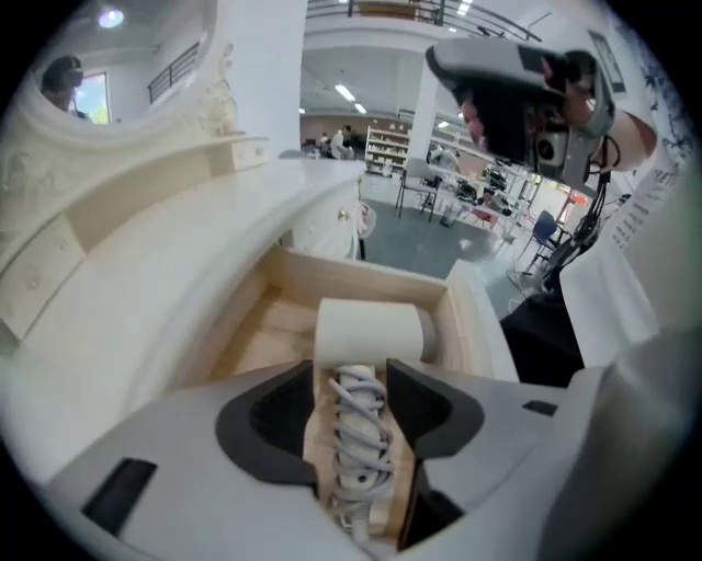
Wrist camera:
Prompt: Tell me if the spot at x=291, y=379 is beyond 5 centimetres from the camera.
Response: Yep.

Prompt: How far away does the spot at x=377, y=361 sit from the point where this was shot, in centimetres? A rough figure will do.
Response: It's about 15 centimetres away.

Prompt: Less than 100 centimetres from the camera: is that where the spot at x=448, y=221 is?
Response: Nope.

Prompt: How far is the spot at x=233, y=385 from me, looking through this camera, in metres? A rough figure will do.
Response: 0.06 metres, roughly.

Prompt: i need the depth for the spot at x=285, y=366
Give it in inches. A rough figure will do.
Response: I'd estimate 4 inches.

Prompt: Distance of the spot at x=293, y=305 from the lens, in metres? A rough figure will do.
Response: I'd estimate 0.26 metres.

